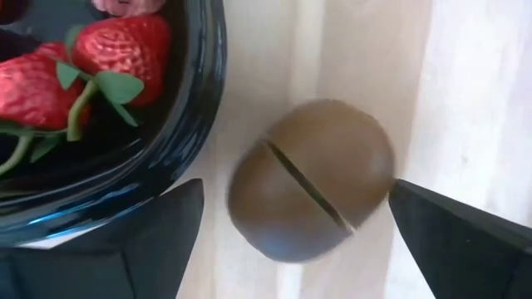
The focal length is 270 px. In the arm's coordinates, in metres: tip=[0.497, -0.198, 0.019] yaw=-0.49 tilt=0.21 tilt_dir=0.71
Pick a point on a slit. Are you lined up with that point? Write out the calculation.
Slit: at (312, 191)
Spot straight below the gripper: (291, 194)
Offset right in the picture ≈ 0.004 m
Offset up in the picture ≈ 0.007 m
Picture right, in the arm's axes = (cos(yaw), sin(yaw)) = (cos(-0.49), sin(-0.49)) = (0.882, -0.471)
Picture up, in the arm's axes = (-sin(yaw), cos(yaw)) = (0.471, 0.882)
Move = offset right × picture right + offset up × picture up = 0.004 × (0.882, -0.471) + 0.007 × (0.471, 0.882) = (0.007, 0.004) m
New position = tip + move = (0.497, -0.198) + (0.007, 0.004) = (0.504, -0.194) m
Distance to move = √(0.007² + 0.004²) = 0.008 m
Lined up (within 0.02 m)? 0.008 < 0.02, so yes
